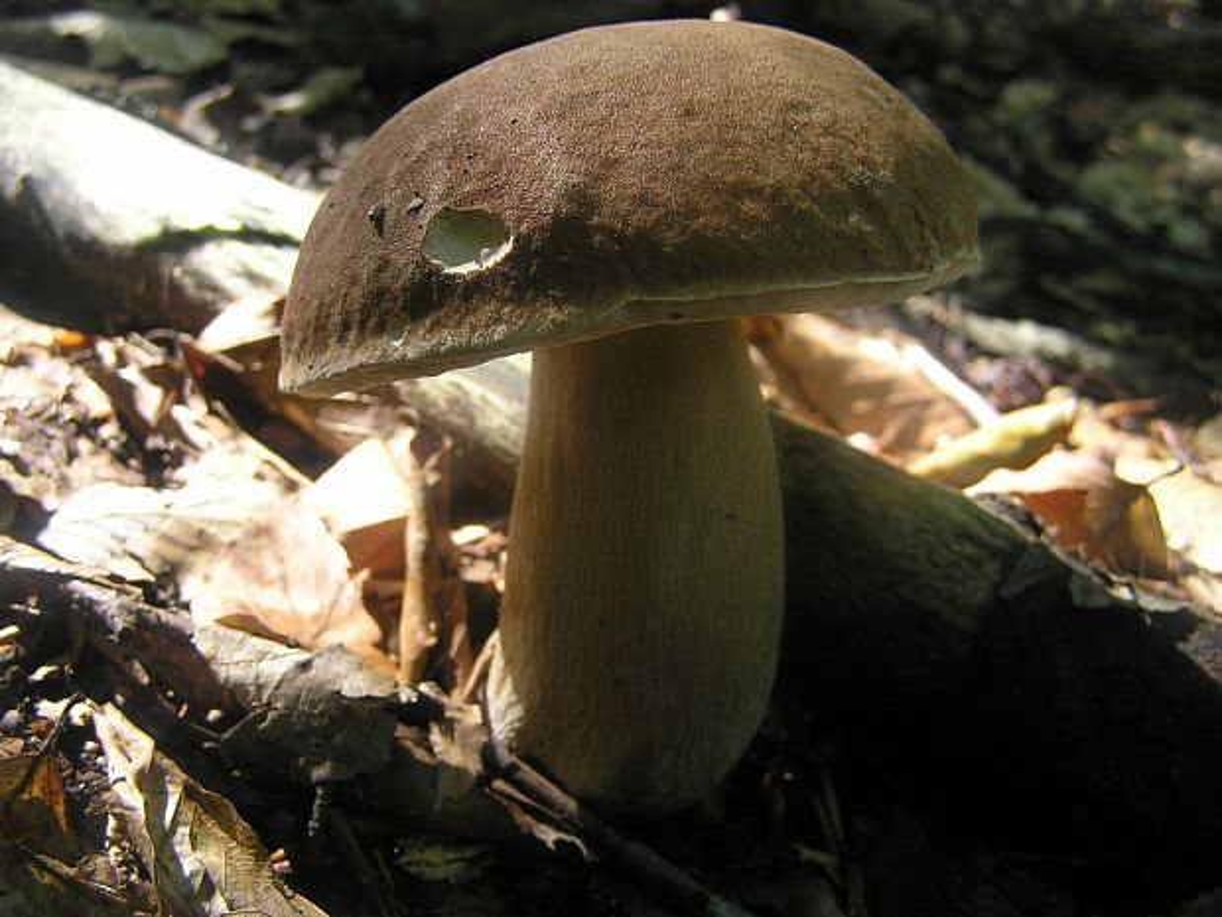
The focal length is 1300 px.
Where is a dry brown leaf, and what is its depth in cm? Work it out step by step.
Position in the image: (158, 521)
Endpoints: (42, 545), (286, 488)
Apparent size = √((286 - 42)² + (545 - 488)²) = 251 px
Actual size ≈ 5.3 cm
Depth = focal length × actual size / apparent size = 1300 × 5.3 / 251 = 27.5 cm
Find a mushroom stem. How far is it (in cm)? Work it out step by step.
Position in the image: (643, 568)
Endpoints: (623, 809), (663, 328)
Apparent size = √((663 - 623)² + (809 - 328)²) = 483 px
Actual size ≈ 9.0 cm
Depth = focal length × actual size / apparent size = 1300 × 9.0 / 483 = 24.2 cm
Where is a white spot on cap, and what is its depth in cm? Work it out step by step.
Position in the image: (466, 241)
Endpoints: (420, 245), (511, 239)
Apparent size = √((511 - 420)² + (245 - 239)²) = 91 px
Actual size ≈ 1.3 cm
Depth = focal length × actual size / apparent size = 1300 × 1.3 / 91 = 18.6 cm
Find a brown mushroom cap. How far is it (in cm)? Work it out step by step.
Position in the image: (619, 204)
Endpoints: (300, 263), (945, 144)
Apparent size = √((945 - 300)² + (263 - 144)²) = 656 px
Actual size ≈ 9.7 cm
Depth = focal length × actual size / apparent size = 1300 × 9.7 / 656 = 19.2 cm
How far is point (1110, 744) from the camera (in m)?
0.250
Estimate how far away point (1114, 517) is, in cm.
30.4
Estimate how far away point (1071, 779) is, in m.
0.257
